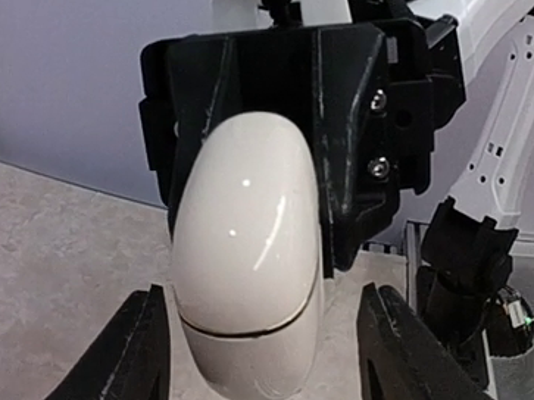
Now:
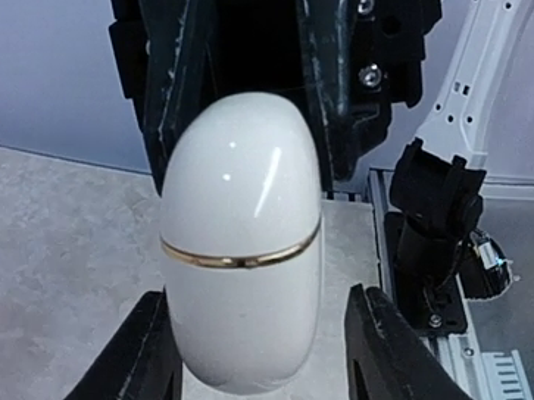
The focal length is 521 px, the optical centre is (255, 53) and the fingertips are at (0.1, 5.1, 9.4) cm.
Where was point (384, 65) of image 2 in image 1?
[394, 156]
